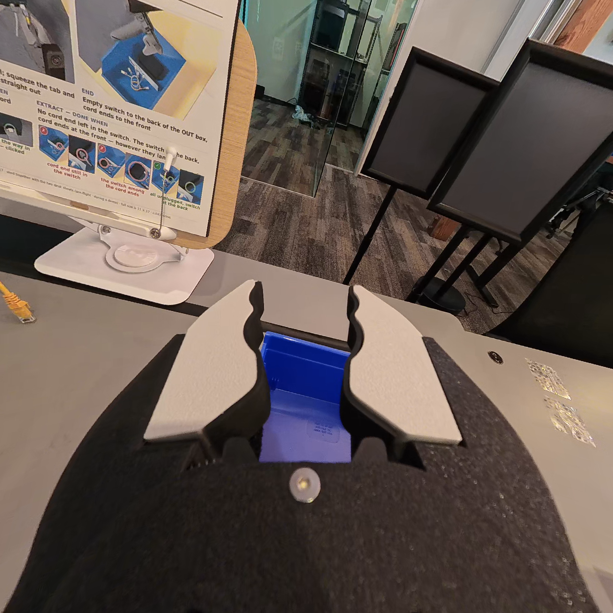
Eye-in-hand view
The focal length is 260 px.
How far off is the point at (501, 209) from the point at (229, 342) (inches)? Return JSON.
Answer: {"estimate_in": 29.1}
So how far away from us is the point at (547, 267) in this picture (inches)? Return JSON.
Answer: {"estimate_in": 123.3}
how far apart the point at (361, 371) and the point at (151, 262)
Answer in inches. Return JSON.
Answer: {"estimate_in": 18.5}
